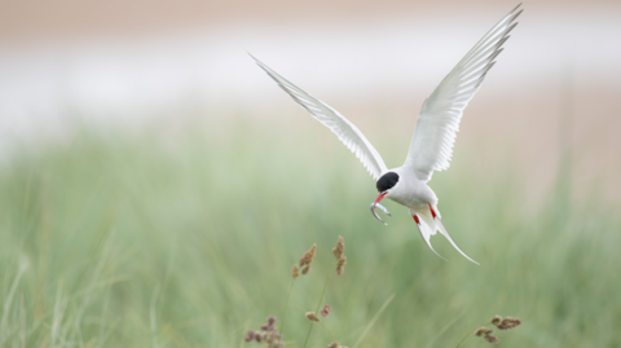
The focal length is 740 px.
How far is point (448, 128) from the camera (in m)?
1.155
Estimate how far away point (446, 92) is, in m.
1.114
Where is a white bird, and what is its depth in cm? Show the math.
Pixel: (424, 133)
Endpoints: (373, 214), (520, 4)
Apparent size = √((520 - 373)² + (214 - 4)²) = 256 px
True size ≈ 40.0 cm
Distance from the camera = focal length · true size / apparent size = 740 · 40.0 / 256 = 115.6 cm
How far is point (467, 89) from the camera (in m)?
1.100
